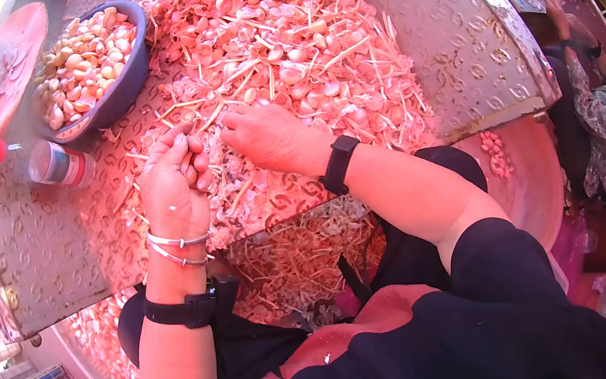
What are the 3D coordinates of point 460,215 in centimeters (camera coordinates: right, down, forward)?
(15.2, 2.1, 21.2)

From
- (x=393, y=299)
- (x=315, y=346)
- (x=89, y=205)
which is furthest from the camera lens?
(x=89, y=205)

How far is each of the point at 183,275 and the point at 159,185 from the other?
0.086m

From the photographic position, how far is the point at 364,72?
362 mm

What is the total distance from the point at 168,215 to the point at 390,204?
0.700ft

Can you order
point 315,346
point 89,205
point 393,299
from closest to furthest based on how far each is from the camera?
point 393,299
point 315,346
point 89,205

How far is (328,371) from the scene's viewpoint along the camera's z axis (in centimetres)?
23.9

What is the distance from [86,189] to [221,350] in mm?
382

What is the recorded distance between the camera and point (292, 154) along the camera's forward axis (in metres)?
0.291

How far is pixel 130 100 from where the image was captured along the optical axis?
35.4 centimetres

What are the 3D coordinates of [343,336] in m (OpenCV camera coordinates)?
(0.051, 0.169, 0.262)

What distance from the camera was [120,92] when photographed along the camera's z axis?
0.290 metres

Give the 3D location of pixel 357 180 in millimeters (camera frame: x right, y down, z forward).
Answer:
(57, -10, 266)

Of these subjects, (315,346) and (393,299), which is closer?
(393,299)

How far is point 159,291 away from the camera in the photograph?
0.647 ft

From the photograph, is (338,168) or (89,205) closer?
(338,168)

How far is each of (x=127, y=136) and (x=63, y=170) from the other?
0.434 ft

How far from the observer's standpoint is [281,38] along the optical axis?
33.0cm

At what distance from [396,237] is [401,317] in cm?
12.5

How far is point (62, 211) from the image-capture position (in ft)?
0.977

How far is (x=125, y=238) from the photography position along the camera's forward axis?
348mm

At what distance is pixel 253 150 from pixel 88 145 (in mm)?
361
